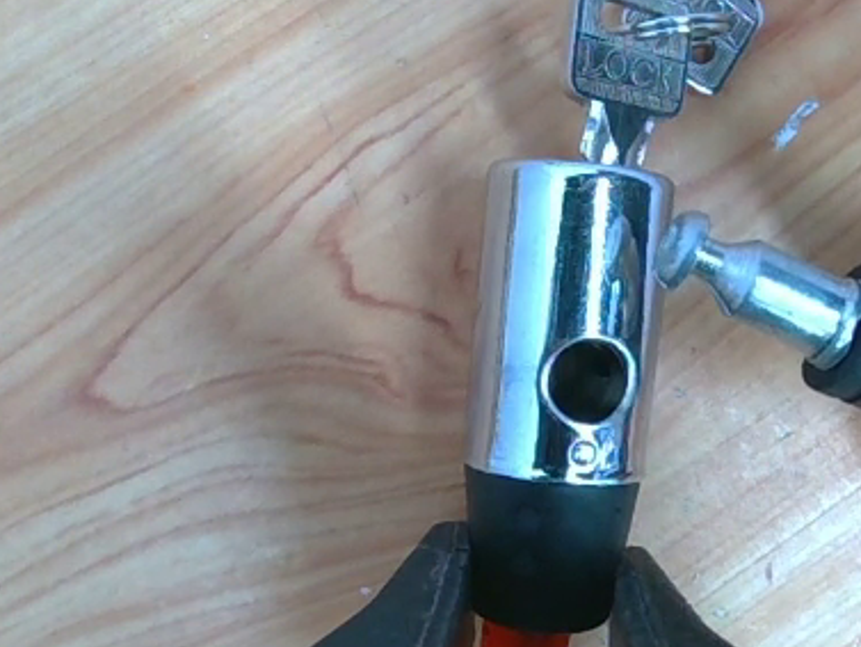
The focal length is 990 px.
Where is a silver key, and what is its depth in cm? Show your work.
Location: (629, 65)
Endpoints: (570, 64), (686, 78)
Apparent size = √((686 - 570)² + (78 - 64)²) = 117 px
Real size ≈ 1.5 cm
Depth = focal length · real size / apparent size = 990 · 1.5 / 117 = 12.7 cm
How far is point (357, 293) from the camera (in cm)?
14.5
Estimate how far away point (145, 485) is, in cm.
14.5
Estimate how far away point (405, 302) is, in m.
0.15
